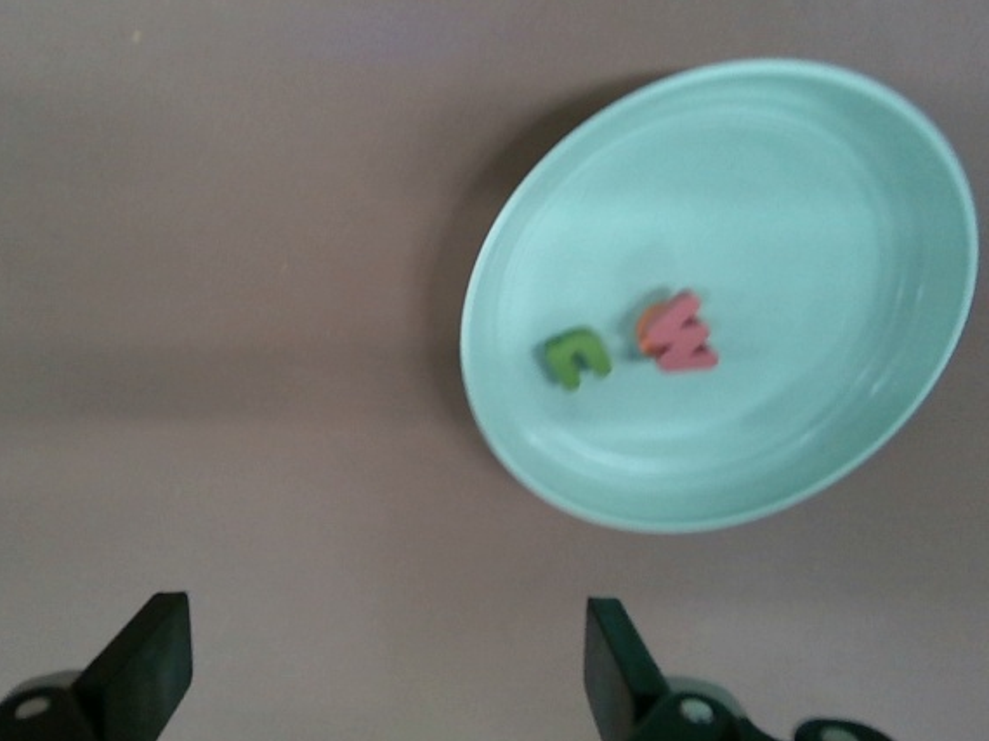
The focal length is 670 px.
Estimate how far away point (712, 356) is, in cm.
27.9
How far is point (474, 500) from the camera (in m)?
0.33
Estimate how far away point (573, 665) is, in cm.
38.9
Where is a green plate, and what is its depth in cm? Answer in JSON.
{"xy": [852, 176], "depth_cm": 25.0}
